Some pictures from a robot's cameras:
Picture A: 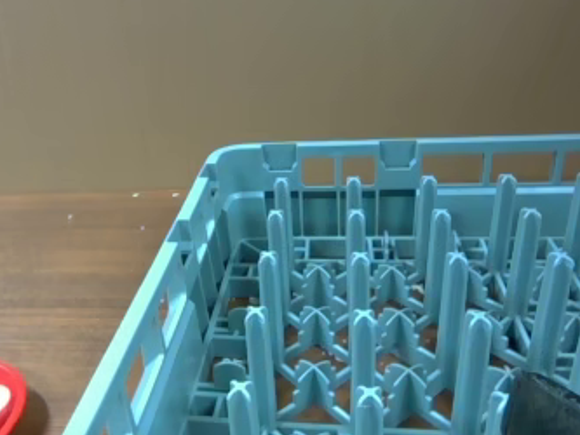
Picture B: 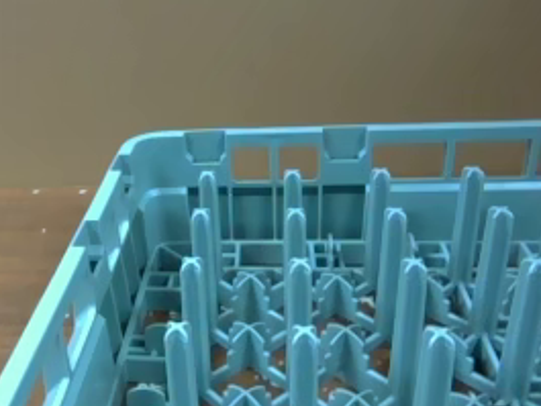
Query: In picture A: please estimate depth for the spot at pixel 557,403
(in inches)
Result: About 3.4 inches
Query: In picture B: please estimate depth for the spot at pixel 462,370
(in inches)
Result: About 14.8 inches
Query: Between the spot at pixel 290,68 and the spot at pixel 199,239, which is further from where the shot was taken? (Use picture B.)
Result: The spot at pixel 290,68
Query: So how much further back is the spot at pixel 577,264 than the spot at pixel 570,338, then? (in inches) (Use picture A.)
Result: About 2.4 inches
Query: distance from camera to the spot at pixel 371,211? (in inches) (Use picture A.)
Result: About 18.9 inches
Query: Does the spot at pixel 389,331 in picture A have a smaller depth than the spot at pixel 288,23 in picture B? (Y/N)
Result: Y
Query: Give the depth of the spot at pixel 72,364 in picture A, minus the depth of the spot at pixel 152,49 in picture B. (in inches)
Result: -7.6 inches
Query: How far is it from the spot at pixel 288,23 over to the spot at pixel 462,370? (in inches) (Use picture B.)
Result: About 12.7 inches
